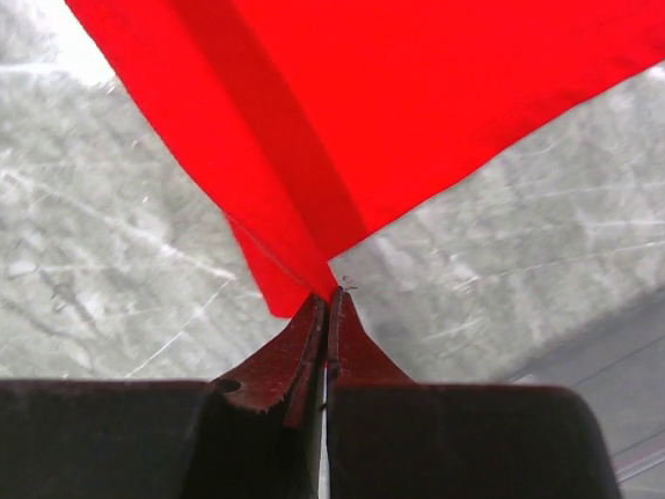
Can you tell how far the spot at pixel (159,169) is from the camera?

17.6cm

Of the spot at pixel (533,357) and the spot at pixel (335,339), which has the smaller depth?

the spot at pixel (335,339)

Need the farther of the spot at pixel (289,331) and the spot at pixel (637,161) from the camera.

the spot at pixel (637,161)

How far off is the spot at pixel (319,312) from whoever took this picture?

12.3cm

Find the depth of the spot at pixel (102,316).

19.3cm

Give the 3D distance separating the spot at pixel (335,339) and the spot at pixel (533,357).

15.5cm

